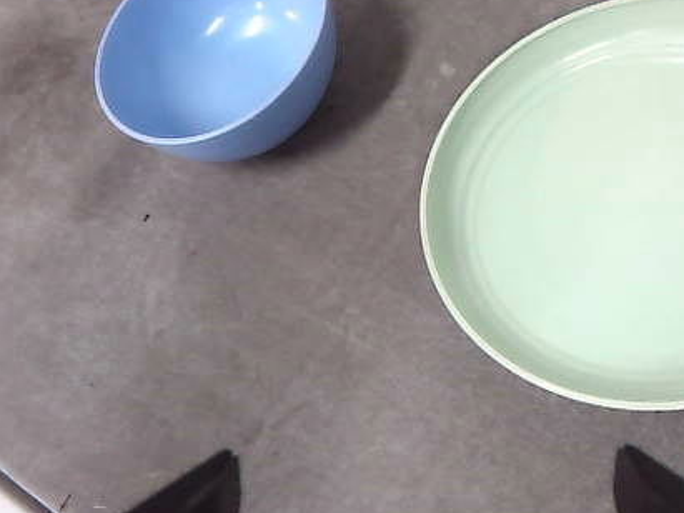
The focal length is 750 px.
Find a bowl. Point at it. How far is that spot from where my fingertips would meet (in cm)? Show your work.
Where the fingertips would meet: at (431, 472), depth ≈ 12.3 cm
Bowl: at (217, 45), depth ≈ 44.3 cm
Forward = object depth − fingertip depth = 44.3 − 12.3 = 32.0 cm
Right of the fingertips ≈ -12.4 cm
Down from the fingertips ≈ -17.5 cm
Distance = √(forward² + right² + down²) = √(32.0² + (-12.4)² + (-17.5)²) = 38.5 cm
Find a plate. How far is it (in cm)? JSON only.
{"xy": [666, 197], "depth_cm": 33.9}
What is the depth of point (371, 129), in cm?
40.4
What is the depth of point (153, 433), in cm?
36.9
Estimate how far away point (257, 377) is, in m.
0.366
